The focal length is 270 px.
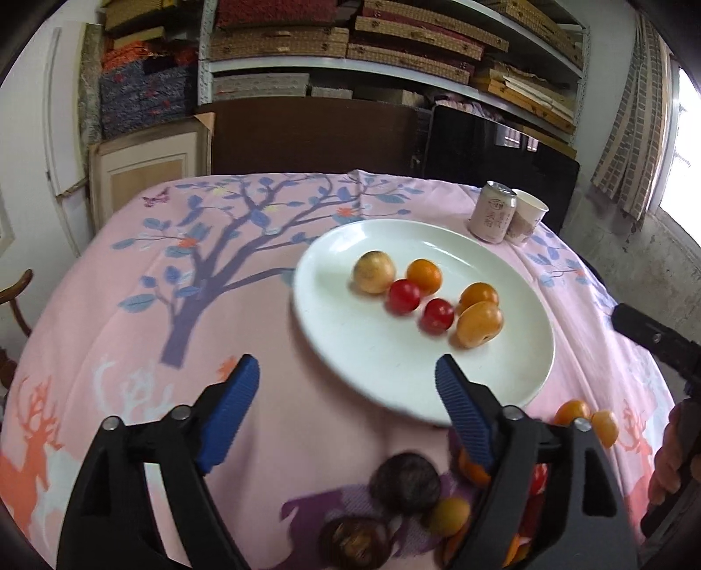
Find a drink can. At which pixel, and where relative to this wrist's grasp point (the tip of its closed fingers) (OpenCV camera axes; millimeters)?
[493, 213], offset (225, -151, 228)

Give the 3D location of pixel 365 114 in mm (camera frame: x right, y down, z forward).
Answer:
(76, -685, 895)

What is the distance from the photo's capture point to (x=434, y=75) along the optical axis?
0.811 meters

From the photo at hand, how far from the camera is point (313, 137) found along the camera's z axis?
0.926 meters

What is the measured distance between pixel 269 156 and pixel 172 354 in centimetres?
95.8

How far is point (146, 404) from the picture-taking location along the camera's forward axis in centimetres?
14.8

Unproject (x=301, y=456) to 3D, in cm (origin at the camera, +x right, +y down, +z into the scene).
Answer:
(-2.9, 10.7, 14.8)

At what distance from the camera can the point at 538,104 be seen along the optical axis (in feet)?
2.674

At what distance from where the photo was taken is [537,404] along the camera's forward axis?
0.606 feet

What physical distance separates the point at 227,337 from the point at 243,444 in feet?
0.303

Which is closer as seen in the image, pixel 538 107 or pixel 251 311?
pixel 251 311

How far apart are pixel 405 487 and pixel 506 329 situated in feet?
0.626

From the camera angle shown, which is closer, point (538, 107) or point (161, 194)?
point (161, 194)

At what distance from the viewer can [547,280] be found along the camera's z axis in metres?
0.322

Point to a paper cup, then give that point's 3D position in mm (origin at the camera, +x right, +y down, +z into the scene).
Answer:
(528, 216), at (296, -119, 355)

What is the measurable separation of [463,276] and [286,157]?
0.905 metres

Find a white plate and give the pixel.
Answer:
(517, 382)

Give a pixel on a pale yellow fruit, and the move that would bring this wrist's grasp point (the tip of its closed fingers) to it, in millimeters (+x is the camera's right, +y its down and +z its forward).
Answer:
(373,272), offset (24, -49, 105)

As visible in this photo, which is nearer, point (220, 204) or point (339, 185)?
point (220, 204)

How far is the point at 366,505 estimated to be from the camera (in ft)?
0.416

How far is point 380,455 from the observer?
0.503ft
